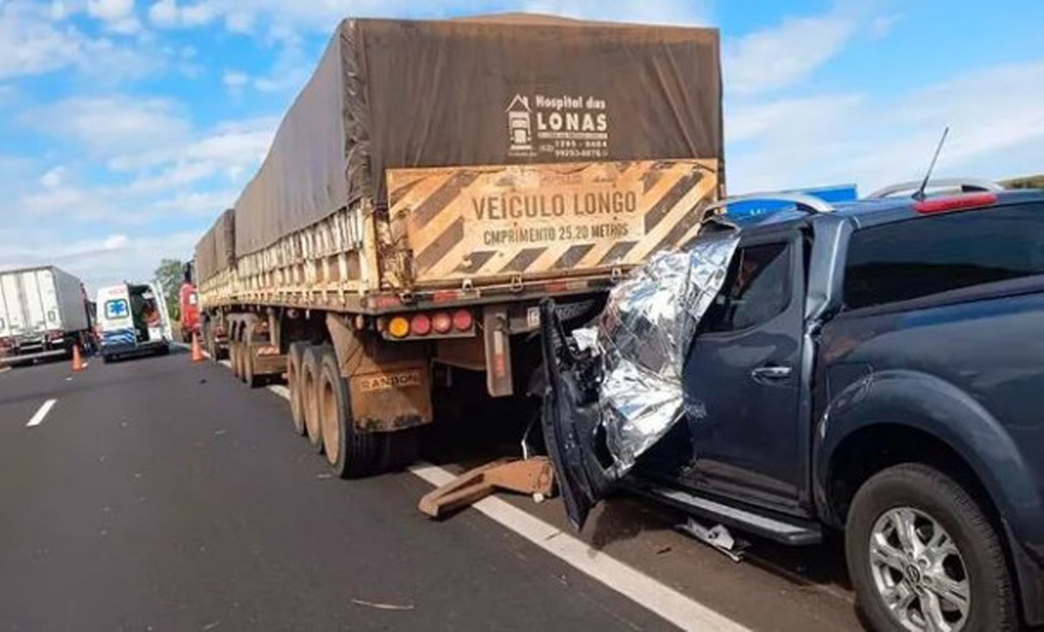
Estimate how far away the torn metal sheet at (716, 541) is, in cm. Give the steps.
Edges: (686, 519), (745, 553)
True span ~ 34.8 cm
Span in pixels = sqrt((745 - 686)**2 + (553 - 519)**2) = 68 px
Focal length ~ 1000 px
Depth = focal length * true span / span in pixels = 1000 * 34.8 / 68 = 511.8 cm
